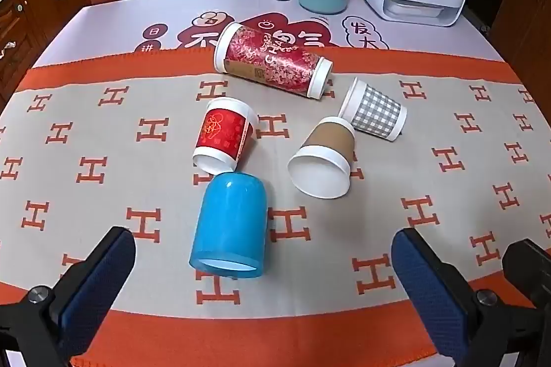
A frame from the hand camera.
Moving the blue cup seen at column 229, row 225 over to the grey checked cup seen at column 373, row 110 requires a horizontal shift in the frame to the right.
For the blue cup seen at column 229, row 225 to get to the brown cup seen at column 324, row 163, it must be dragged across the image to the right.
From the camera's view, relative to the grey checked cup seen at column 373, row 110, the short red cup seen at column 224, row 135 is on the left.
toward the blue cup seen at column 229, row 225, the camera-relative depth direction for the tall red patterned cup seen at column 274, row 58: closer
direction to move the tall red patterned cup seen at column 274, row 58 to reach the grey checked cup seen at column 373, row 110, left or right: right
